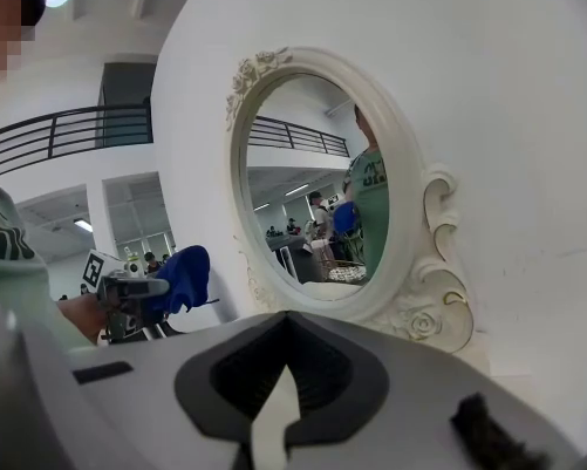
In this image, the depth of the surface at x=409, y=317 is roughly 0.266 meters.
The camera depth at the surface at x=360, y=67 is 0.230 meters.
The surface at x=422, y=215 lies at roughly 0.221 meters from the camera.
The Euclidean distance from the surface at x=409, y=317 to the surface at x=422, y=215 measures 0.178 meters.
The range from the camera to the surface at x=320, y=342 is 0.079 meters.
